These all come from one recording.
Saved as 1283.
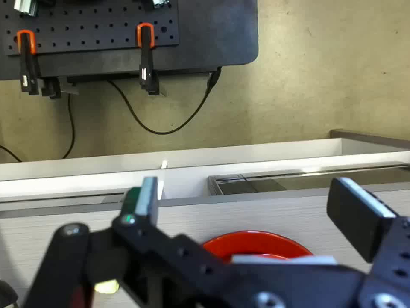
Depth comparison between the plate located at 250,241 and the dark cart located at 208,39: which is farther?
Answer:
the dark cart
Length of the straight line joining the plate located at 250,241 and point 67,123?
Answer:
around 113.8 cm
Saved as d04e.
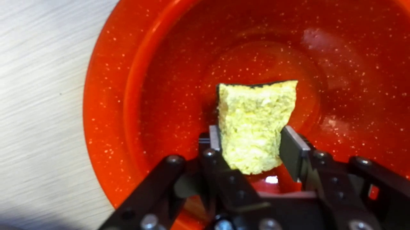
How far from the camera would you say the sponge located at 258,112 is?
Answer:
around 15.3 cm
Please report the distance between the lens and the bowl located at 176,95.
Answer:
around 17.0 cm
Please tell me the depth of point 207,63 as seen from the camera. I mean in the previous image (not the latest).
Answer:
around 56.6 cm
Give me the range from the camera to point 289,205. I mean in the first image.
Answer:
around 46.8 cm
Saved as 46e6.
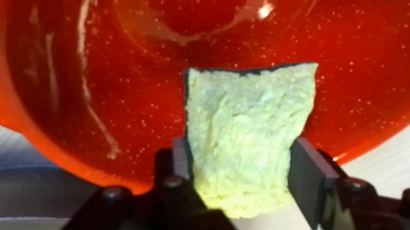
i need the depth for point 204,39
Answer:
around 18.9 cm
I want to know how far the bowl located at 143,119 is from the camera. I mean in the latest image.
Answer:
around 18.0 cm
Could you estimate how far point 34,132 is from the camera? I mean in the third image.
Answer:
around 13.9 cm
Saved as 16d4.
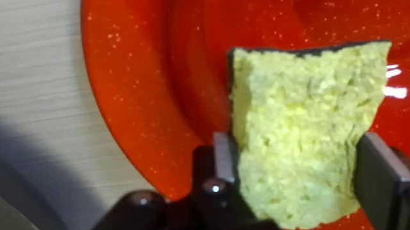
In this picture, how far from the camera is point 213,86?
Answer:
around 24.0 cm
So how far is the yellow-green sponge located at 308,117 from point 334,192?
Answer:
around 3.0 cm
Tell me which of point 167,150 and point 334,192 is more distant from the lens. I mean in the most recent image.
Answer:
point 167,150
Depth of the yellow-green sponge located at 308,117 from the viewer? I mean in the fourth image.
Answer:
around 15.1 cm
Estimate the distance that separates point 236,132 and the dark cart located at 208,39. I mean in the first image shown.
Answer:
around 83.4 cm
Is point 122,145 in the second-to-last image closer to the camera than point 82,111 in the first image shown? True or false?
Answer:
true
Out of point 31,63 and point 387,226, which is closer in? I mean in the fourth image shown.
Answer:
point 387,226
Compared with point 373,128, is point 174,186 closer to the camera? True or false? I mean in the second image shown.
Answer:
true
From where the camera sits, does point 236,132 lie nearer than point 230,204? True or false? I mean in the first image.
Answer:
false
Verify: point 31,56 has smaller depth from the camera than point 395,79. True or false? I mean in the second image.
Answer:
false
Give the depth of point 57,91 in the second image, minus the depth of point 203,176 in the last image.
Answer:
4.1 cm
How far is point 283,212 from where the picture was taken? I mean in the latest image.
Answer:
around 16.0 cm
